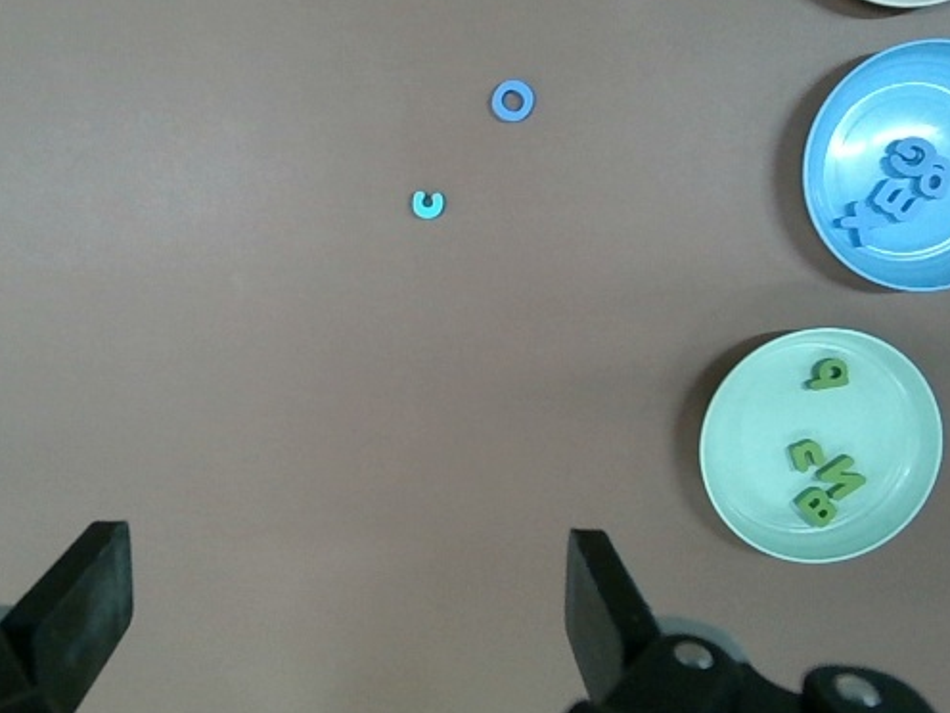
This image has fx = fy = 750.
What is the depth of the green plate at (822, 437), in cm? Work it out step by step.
Real size ~ 19.4 cm
Edges: (701, 445), (941, 445)
Size in pixels = 941 - 701 = 240 px
Distance from the camera = focal length * real size / size in pixels = 750 * 19.4 / 240 = 60.6 cm
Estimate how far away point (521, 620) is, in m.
0.650
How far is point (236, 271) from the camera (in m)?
0.628
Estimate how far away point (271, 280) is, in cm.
62.8
